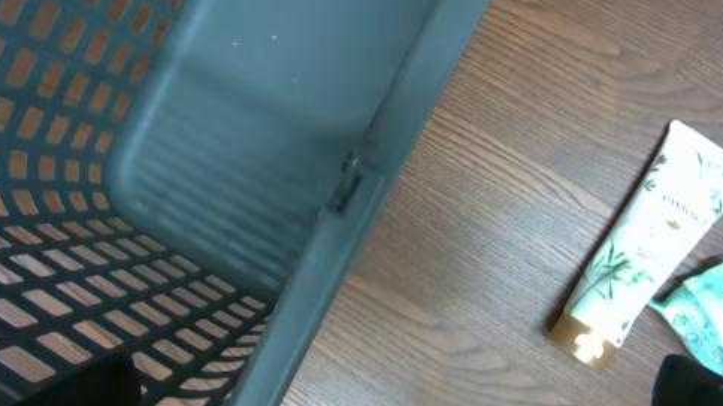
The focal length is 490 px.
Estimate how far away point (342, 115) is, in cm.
44.3
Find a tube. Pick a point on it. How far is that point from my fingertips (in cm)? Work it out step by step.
Where the fingertips would meet: at (384, 382), depth ≈ 9.5 cm
Tube: at (696, 178), depth ≈ 39.0 cm
Forward = object depth − fingertip depth = 39.0 − 9.5 = 29.5 cm
Right of the fingertips ≈ 25.0 cm
Down from the fingertips ≈ -6.0 cm
Straight-line distance = √(forward² + right² + down²) = √(29.5² + 25.0² + (-6.0)²) = 39.1 cm
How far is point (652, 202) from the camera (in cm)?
38.9
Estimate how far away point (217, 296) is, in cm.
40.7
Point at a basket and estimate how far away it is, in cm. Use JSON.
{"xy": [175, 88], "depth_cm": 46.3}
